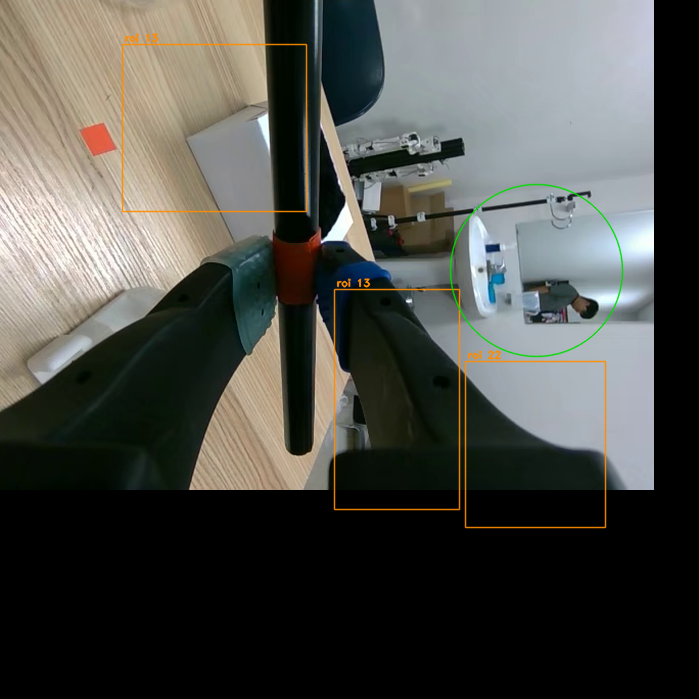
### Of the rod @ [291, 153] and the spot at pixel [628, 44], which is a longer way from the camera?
the spot at pixel [628, 44]

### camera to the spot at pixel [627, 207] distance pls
around 2.23 m

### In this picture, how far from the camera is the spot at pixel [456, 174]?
around 2.31 m

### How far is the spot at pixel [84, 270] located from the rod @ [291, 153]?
around 0.22 m

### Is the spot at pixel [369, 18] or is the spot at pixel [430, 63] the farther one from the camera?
the spot at pixel [430, 63]

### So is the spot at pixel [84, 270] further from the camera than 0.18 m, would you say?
yes

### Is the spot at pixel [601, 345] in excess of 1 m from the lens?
yes

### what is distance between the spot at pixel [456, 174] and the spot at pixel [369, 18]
around 1.82 m

